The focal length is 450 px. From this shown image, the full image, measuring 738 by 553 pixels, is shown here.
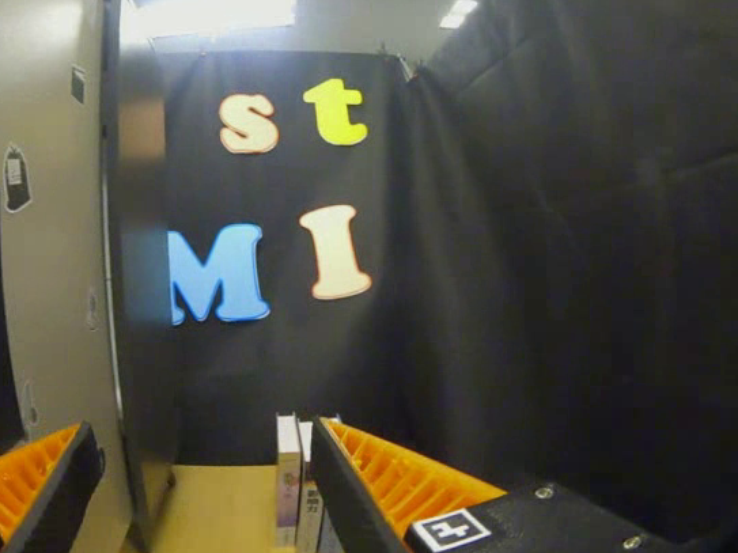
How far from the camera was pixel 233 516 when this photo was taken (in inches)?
24.56

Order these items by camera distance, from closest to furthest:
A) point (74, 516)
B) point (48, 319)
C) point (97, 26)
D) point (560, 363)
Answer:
1. point (74, 516)
2. point (48, 319)
3. point (97, 26)
4. point (560, 363)

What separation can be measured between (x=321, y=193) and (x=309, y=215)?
0.249ft

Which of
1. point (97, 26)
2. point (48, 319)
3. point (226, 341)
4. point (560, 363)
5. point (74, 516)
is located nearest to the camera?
point (74, 516)

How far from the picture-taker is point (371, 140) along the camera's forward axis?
117.7 centimetres

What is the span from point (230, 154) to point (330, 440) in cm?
104.7

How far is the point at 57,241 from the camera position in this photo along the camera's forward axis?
25.9 cm

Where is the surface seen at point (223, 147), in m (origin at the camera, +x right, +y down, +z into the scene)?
(-0.363, -0.382, 1.030)

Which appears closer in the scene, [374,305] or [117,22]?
[117,22]

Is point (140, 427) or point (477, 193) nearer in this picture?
point (140, 427)

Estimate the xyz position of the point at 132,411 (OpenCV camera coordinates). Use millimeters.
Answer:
(-241, 175, 401)

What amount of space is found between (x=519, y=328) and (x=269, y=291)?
589 millimetres

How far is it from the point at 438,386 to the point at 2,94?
3.419 ft

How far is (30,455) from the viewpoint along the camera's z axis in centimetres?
9.3

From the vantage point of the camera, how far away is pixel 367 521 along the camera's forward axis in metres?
0.097

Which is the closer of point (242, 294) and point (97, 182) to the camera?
point (97, 182)

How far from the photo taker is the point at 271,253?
1.043 metres

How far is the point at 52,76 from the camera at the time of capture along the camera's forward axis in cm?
22.7

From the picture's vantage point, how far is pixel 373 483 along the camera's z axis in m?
0.115

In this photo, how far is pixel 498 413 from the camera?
2.914 ft

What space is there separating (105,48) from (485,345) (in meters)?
0.942

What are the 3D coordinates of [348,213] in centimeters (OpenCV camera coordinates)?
(-5.0, -18.2, 112.0)

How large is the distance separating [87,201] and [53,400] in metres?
0.209
